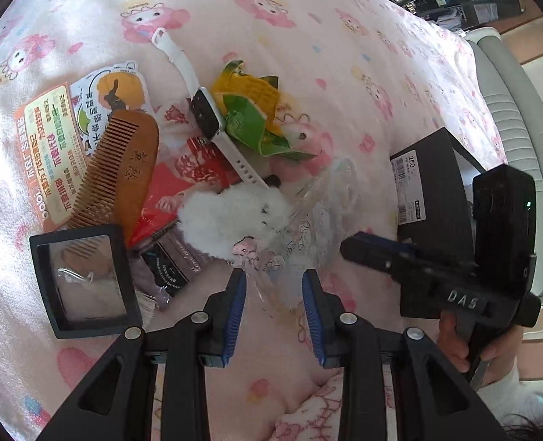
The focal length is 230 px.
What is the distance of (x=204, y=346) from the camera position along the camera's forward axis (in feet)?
0.216

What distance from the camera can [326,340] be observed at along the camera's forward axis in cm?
6.8

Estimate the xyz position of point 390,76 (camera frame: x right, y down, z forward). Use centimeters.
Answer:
(23.0, -27.7, 32.7)

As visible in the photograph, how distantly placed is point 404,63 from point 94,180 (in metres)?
0.662

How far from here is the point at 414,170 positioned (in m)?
0.254

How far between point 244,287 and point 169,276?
0.067 meters

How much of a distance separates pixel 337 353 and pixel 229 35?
0.922ft

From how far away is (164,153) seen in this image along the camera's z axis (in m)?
0.151

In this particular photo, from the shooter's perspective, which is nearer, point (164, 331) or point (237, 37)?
point (164, 331)

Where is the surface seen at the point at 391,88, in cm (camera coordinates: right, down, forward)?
(21.7, -23.8, 31.6)

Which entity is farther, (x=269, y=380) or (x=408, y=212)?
(x=408, y=212)

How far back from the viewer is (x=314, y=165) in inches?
8.34

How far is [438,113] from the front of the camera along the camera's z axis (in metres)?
0.432

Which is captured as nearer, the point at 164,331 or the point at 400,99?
the point at 164,331

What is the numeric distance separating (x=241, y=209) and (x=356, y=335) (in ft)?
0.288

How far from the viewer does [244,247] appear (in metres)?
0.123

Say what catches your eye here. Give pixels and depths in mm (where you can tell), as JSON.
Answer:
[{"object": "black box", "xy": [436, 192], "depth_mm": 224}, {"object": "dark sachet", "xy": [171, 265], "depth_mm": 144}, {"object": "green-yellow wrapper", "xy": [259, 118]}, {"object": "white smartwatch", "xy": [208, 115], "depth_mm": 157}, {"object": "white fluffy ball", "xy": [234, 217], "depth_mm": 122}, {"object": "wooden comb", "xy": [123, 170], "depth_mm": 126}]

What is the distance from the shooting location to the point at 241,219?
0.407 ft
